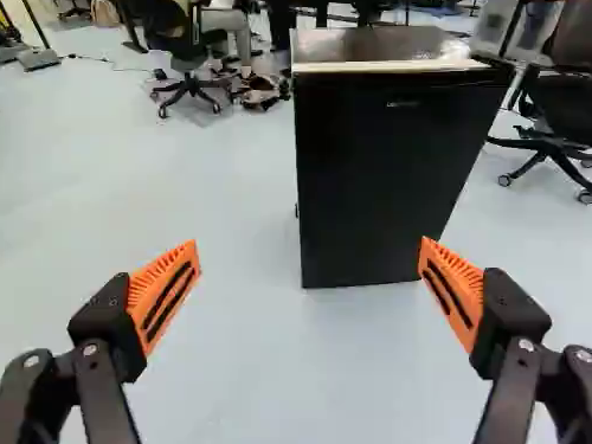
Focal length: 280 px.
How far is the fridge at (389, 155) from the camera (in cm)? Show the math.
True size: about 45.4 cm
Edge pixels: (296, 158), (478, 153)
Size in pixels = sqrt((478 - 296)^2 + (158 - 153)^2) = 182 px
Distance = focal length * true size / size in pixels = 280 * 45.4 / 182 = 69.8 cm
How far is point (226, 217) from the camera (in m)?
1.345
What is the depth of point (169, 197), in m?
1.466
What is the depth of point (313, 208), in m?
0.788
